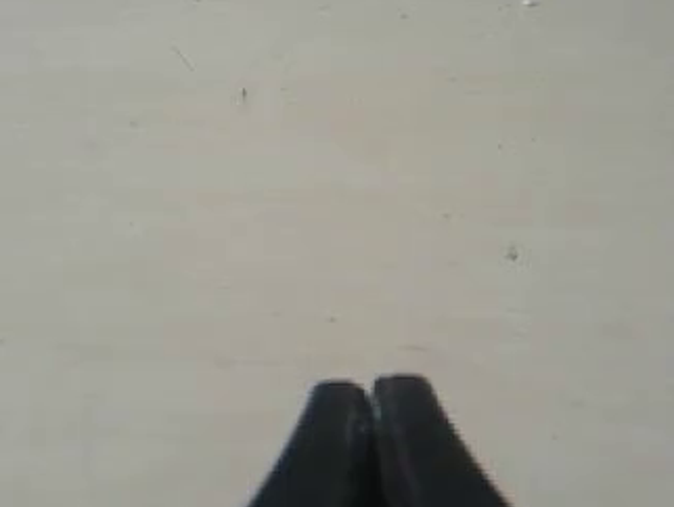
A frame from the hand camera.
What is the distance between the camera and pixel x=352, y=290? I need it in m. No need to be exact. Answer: about 0.41 m
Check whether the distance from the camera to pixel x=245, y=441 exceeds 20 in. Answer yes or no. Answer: no
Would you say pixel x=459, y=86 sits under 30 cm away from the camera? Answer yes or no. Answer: no
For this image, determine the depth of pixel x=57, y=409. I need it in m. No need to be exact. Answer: about 0.36 m
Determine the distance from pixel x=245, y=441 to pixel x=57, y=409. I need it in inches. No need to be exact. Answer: about 3 in
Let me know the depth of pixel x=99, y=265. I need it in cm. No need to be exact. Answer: about 43 cm
